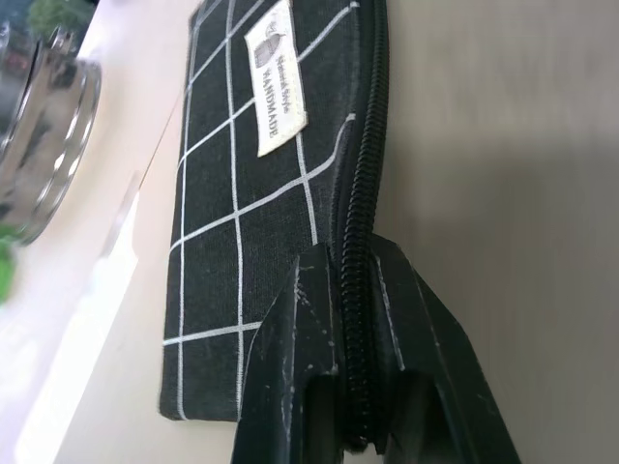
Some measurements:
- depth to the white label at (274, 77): 14.9 centimetres
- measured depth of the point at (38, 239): 40.8 centimetres
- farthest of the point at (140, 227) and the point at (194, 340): The point at (140, 227)
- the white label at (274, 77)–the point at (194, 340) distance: 11.2 centimetres
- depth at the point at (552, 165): 8.7 centimetres
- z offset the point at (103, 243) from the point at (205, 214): 11.6 centimetres
